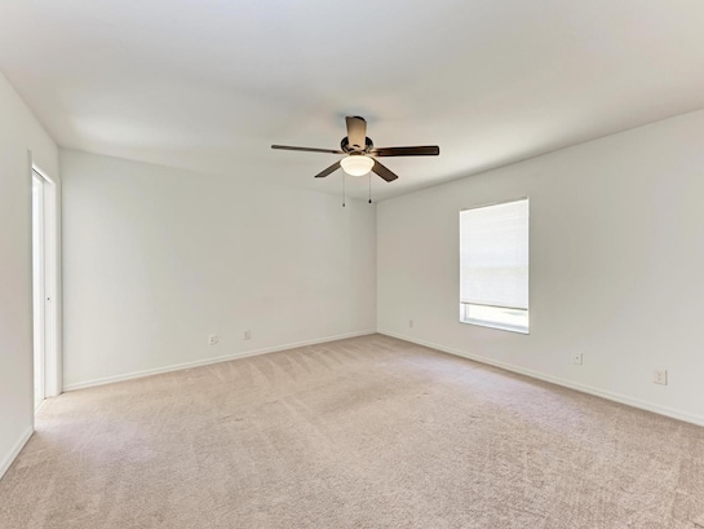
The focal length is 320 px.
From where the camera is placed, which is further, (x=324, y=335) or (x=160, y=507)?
(x=324, y=335)

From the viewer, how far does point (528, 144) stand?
3.04m

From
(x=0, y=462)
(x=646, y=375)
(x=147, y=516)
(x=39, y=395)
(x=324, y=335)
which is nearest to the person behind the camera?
(x=147, y=516)

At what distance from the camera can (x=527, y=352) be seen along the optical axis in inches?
138

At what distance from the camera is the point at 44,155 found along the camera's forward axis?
2.92 m

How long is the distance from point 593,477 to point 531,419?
72 cm

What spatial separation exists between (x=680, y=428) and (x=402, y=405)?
6.89ft

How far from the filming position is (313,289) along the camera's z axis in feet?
16.8

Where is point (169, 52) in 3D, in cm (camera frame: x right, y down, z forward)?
(-99, -116, 182)

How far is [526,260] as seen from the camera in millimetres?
3561

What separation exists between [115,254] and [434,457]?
3.80 m

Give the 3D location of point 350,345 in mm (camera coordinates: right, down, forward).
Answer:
(1, 1251, 4903)

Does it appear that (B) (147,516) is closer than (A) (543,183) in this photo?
Yes

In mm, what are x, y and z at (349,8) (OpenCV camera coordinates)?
(-5, -1175, 1473)

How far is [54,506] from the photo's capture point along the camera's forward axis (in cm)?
175

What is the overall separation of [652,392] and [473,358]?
5.91 feet

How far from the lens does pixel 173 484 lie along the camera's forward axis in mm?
1898

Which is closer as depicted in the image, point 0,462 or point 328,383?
point 0,462

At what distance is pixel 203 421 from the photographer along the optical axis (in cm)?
267

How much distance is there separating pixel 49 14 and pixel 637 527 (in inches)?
145

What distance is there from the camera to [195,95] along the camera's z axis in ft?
7.44

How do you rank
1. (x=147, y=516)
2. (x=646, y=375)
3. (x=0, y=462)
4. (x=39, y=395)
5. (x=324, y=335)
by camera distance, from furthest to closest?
(x=324, y=335) > (x=39, y=395) > (x=646, y=375) > (x=0, y=462) > (x=147, y=516)

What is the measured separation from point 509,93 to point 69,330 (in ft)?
15.1
